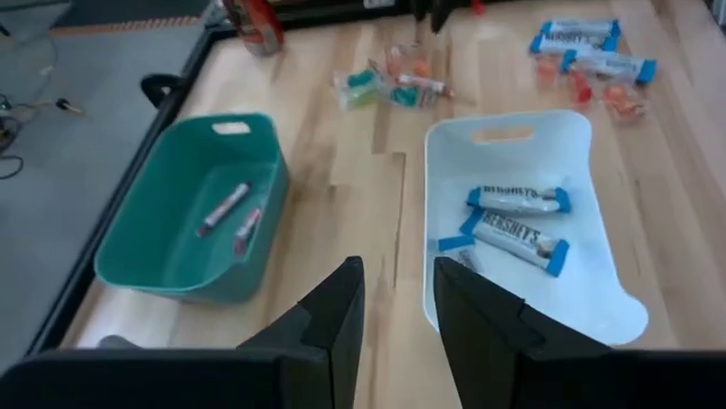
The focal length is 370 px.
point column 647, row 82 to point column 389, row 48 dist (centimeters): 31.8
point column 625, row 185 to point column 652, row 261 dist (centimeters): 8.0
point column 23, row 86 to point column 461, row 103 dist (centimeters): 346.9
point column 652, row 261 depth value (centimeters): 31.1
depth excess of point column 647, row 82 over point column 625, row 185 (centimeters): 5.6
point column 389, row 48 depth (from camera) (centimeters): 52.5
